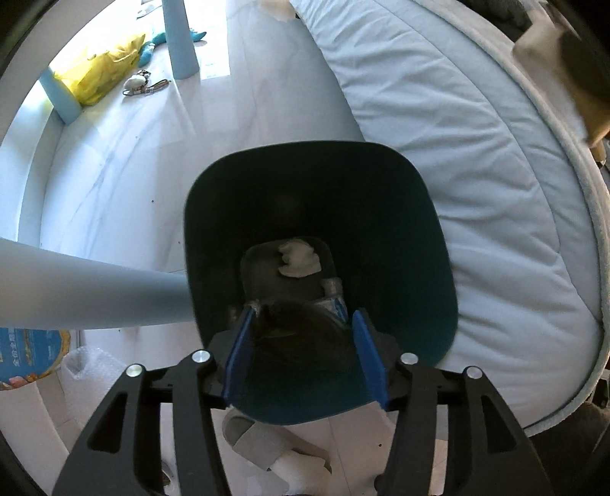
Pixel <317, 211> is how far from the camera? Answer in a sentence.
In this image, the depth of pixel <317, 211> is roughly 34.2 centimeters.
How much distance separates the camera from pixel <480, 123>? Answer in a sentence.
Pixel <480, 123> lies at roughly 13.9 centimeters from the camera.
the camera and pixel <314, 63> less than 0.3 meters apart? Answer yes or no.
No
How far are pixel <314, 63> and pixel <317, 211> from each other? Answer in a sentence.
Going straight from pixel <314, 63> to pixel <317, 211> covers 60.1 centimeters.
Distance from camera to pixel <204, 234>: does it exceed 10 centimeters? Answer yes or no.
Yes
